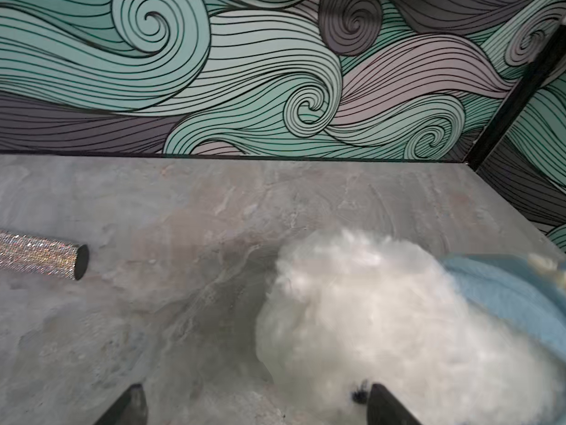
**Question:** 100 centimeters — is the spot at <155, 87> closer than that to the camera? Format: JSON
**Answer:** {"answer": true}

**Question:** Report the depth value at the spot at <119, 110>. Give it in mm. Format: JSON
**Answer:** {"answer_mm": 492}

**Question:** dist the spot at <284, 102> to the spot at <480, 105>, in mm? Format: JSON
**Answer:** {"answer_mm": 481}

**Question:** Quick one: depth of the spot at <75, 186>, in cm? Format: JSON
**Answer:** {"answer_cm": 42.4}

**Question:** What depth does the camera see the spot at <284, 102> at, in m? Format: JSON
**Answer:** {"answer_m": 0.589}

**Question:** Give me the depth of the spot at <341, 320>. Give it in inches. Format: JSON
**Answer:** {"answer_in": 5.6}

